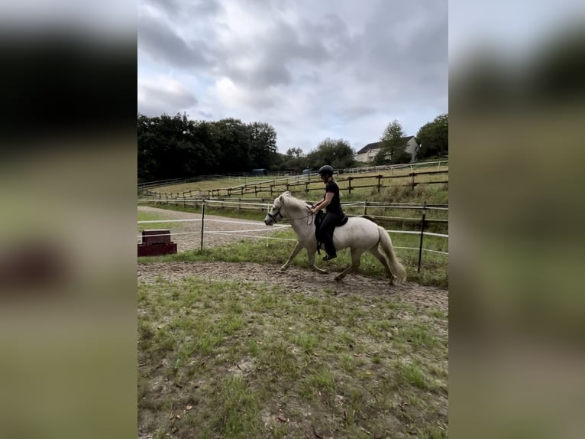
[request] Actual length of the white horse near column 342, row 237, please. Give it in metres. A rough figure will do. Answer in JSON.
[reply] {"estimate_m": 2.25}
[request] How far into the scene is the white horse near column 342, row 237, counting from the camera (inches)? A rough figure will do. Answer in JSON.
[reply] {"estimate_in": 174}
